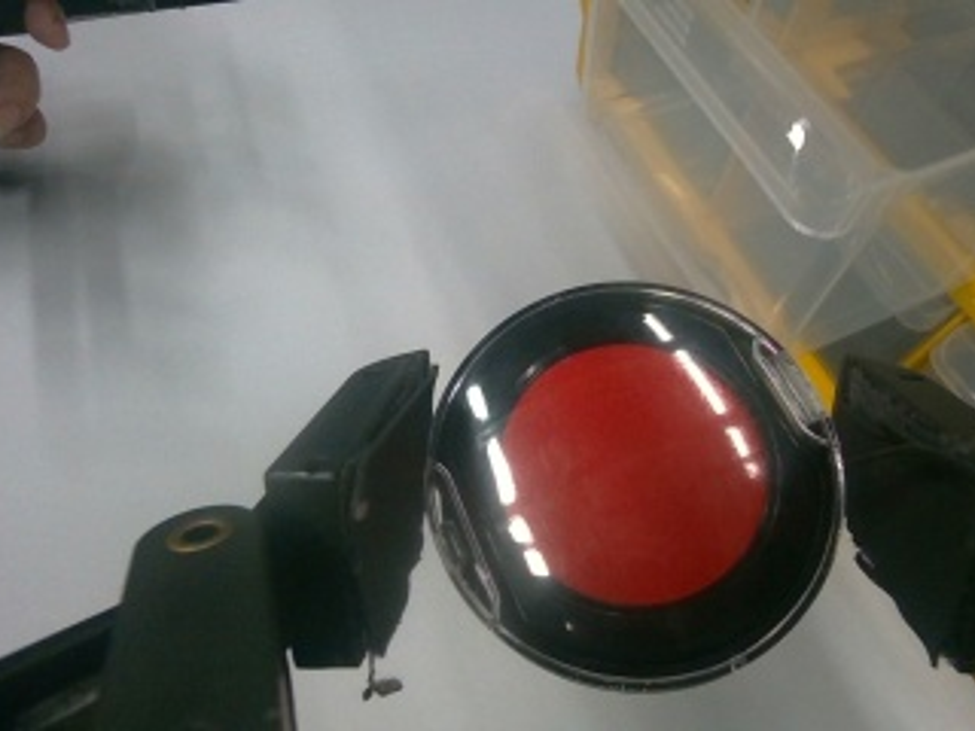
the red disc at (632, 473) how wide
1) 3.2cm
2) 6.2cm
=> 1
